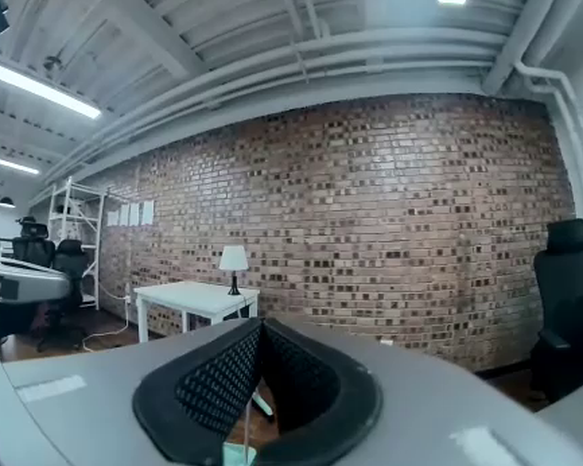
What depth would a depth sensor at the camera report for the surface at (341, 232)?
153 cm
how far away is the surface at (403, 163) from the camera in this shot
145 cm
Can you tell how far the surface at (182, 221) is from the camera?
190 cm
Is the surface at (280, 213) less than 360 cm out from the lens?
yes
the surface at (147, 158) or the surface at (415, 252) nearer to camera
the surface at (415, 252)
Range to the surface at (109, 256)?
222 cm
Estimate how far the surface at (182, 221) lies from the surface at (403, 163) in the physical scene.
209 cm
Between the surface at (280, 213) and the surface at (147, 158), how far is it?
203 cm
